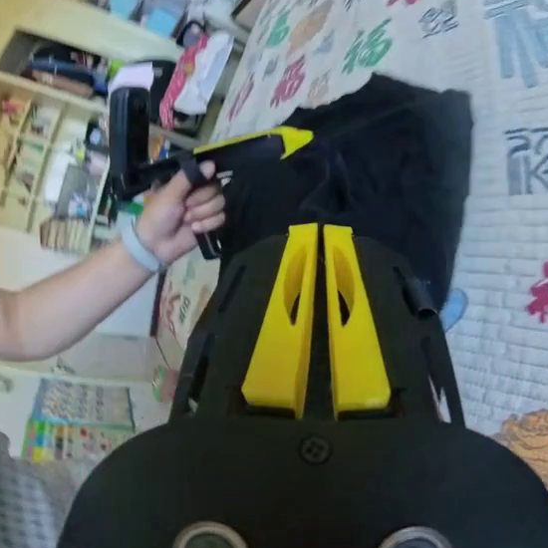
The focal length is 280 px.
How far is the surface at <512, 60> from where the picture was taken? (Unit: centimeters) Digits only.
15

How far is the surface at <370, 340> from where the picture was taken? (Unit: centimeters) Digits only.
7

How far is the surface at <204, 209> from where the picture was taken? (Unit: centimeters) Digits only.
29

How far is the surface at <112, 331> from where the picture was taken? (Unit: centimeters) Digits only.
283

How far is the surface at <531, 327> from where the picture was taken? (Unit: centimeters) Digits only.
15

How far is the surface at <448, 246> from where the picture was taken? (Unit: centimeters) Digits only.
21

